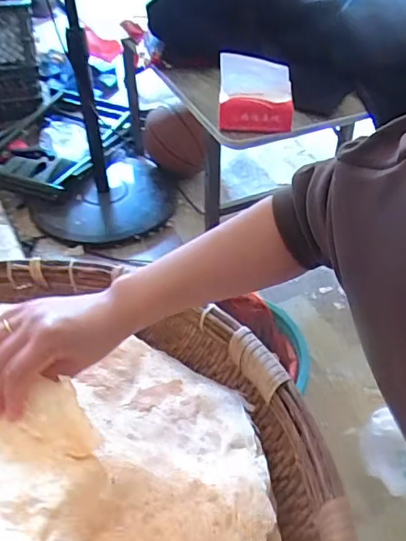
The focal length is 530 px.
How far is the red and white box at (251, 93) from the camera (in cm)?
79.2
